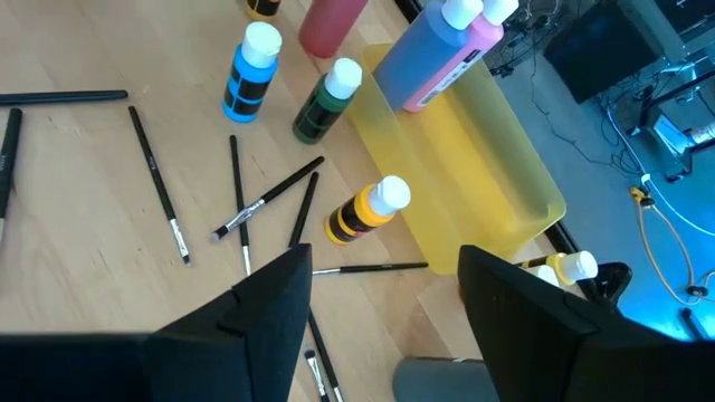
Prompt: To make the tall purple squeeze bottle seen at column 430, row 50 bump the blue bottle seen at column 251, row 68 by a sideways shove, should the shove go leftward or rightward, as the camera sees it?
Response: Leftward

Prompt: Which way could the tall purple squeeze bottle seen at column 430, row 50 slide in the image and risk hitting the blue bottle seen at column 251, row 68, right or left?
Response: Left

